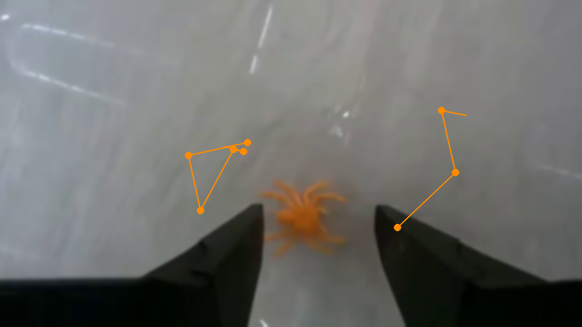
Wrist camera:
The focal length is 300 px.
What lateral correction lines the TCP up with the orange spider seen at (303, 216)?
0.6 cm to the left
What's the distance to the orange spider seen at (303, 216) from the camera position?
11.3 cm
